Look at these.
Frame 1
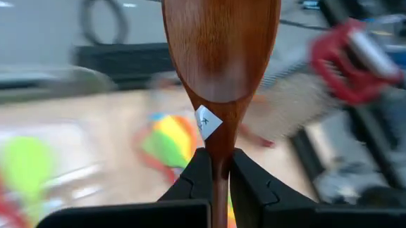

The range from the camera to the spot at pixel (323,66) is 325 millimetres.
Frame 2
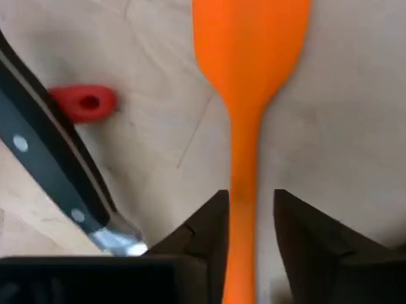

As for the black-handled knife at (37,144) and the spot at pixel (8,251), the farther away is the spot at pixel (8,251).
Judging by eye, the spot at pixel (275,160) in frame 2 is 108 millimetres from the camera.
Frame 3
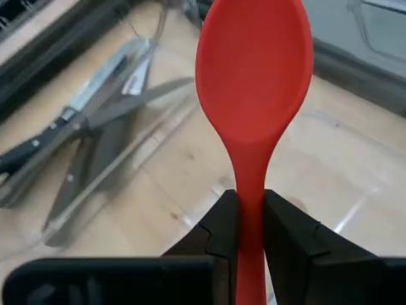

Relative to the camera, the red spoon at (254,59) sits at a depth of 94 millimetres.
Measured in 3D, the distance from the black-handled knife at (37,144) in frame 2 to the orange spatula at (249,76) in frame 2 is 84 millimetres.
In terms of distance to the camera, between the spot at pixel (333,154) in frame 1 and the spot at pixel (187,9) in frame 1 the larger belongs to the spot at pixel (333,154) in frame 1.
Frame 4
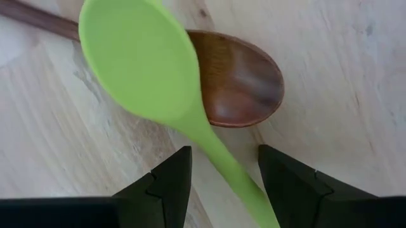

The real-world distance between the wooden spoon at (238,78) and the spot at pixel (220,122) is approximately 21 millimetres.
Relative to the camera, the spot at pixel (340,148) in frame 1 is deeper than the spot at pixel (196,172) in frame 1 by 602 millimetres.
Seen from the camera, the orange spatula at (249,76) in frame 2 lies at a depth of 93 millimetres.
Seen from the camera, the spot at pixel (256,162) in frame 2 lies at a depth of 108 millimetres.
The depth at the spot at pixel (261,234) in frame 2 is 123 millimetres.
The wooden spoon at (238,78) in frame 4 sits 89 millimetres from the camera.
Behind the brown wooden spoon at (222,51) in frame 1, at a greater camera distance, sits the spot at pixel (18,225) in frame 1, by 141 millimetres.
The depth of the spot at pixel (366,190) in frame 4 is 99 millimetres.
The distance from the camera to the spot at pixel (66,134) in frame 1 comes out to 284 millimetres.
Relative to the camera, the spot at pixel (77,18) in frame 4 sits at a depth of 113 millimetres.
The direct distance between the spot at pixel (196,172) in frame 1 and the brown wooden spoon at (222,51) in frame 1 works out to 45 millimetres.
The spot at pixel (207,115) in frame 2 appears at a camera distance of 111 millimetres.
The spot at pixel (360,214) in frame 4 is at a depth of 44 millimetres.
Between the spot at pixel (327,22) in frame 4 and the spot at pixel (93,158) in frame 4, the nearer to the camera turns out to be the spot at pixel (327,22) in frame 4.
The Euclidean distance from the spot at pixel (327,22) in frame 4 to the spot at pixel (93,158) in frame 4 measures 145 millimetres.
